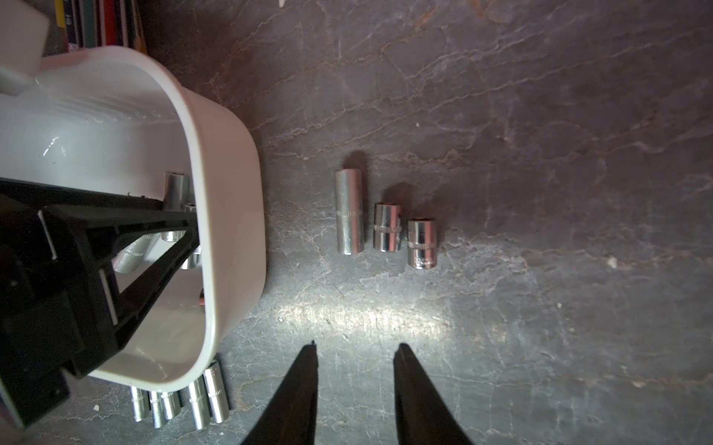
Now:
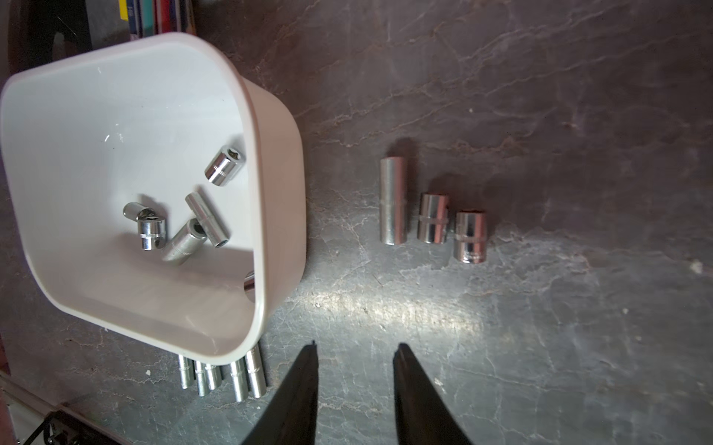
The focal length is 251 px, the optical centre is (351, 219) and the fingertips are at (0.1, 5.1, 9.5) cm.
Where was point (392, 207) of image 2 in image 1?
[348, 218]
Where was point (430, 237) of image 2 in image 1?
[385, 245]
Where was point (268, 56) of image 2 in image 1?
[223, 69]
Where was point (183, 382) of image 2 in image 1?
[136, 414]
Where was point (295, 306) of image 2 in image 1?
[257, 322]
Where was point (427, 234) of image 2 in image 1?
[382, 243]
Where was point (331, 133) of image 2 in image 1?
[287, 146]
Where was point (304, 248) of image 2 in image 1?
[264, 261]
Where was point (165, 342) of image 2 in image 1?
[114, 373]
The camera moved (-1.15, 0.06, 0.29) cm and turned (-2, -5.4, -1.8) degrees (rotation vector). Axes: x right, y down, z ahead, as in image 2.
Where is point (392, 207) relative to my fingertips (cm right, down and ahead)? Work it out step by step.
Match in image 1: (348, 218)
Lens distortion: small
Corrected for the turn = (348, 218) rotated by (2, 5.4, 1.8) degrees = (372, 209)
Disparity in x = 372 - 392 = -20 px
Pixels from centre = 372 - 351 = 21 px
Depth = (focal length * move right - pixels from centre * move ahead) / disparity = (251 * (-1.15) - 21 * 0.29) / (-20) = (-288.65 - 6.09) / (-20) = -294.74 / (-20) = 14.7 cm
Right of the camera = (x - centre x) * depth / focal length = (392 - 351) * 14.7 / 251 = 2.4 cm
Down from the camera = (y - centre y) * depth / focal length = (207 - 219) * 14.7 / 251 = -0.7 cm
From the fingertips = (right, down, depth) - fingertips = (2.4, -0.7, 14.7) - (0.1, 5.1, 9.5) = (2.3, -5.8, 5.2) cm
Between the fingers? no
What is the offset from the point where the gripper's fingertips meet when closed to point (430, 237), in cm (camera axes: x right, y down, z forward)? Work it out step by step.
Match in image 1: (385, 245)
Lens distortion: small
Corrected for the turn = (385, 245) rotated by (2, 5.4, 1.8) degrees = (409, 238)
Disparity in x = 409 - 430 = -21 px
Pixels from centre = 409 - 351 = 58 px
Depth = (focal length * move right - pixels from centre * move ahead) / disparity = (251 * (-1.15) - 58 * 0.29) / (-21) = (-288.65 - 16.82) / (-21) = -305.47 / (-21) = 14.5 cm
Right of the camera = (x - centre x) * depth / focal length = (430 - 351) * 14.5 / 251 = 4.6 cm
Down from the camera = (y - centre y) * depth / focal length = (237 - 219) * 14.5 / 251 = 1.0 cm
From the fingertips = (right, down, depth) - fingertips = (4.6, 1.0, 14.5) - (0.1, 5.1, 9.5) = (4.5, -4.1, 5.0) cm
Between the fingers? no
